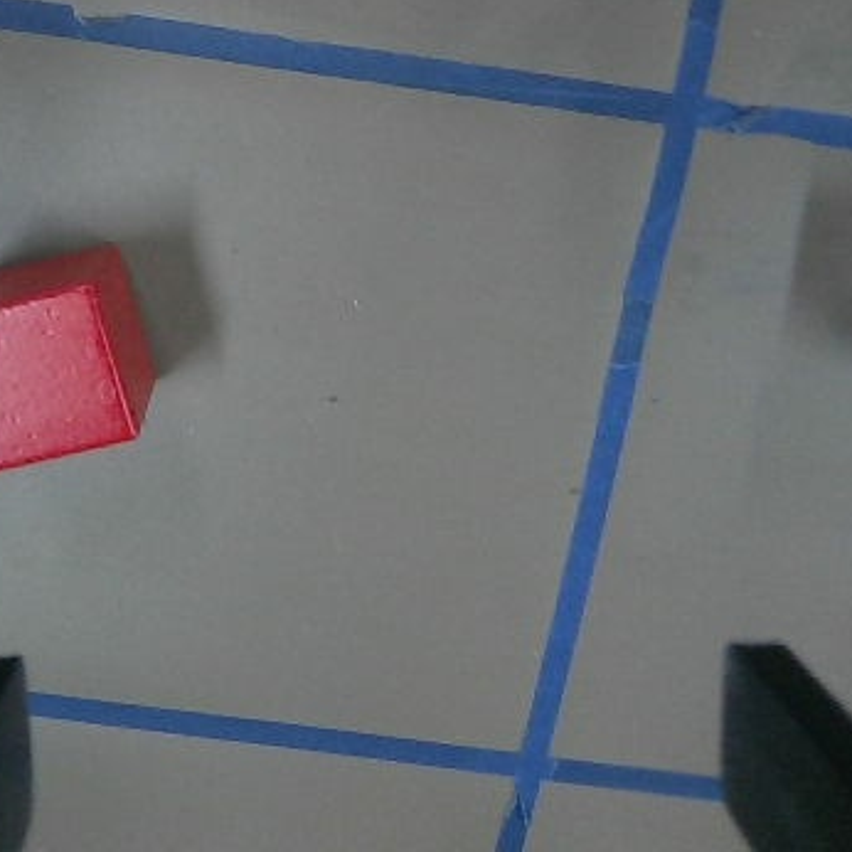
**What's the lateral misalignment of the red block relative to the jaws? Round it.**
I'd say 8 centimetres to the left.

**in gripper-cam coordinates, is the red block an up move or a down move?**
Camera frame says up.

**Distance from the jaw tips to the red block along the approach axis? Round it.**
Roughly 16 centimetres.

